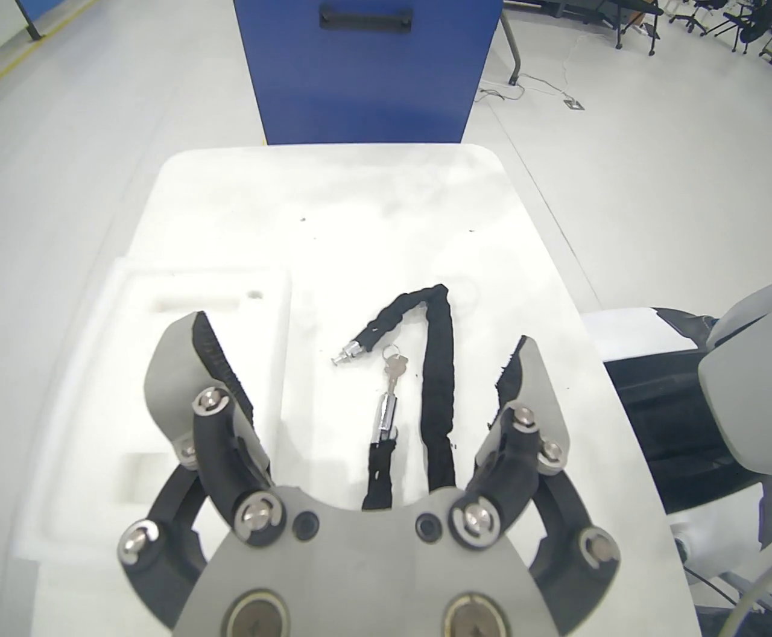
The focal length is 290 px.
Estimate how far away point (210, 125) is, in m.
1.557
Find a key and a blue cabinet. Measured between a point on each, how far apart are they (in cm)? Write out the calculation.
Key: at (394, 364), depth: about 32.7 cm
Blue cabinet: at (368, 65), depth: about 46.5 cm
Difference across the image: about 48.0 cm
Depth difference = 46.5 - 32.7 = 13.8 cm
Distance = sqrt(difference across the image^2 + depth difference^2) = sqrt(48.0^2 + 13.8^2) = 49.9 cm
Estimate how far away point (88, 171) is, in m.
1.348
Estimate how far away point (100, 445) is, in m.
0.244
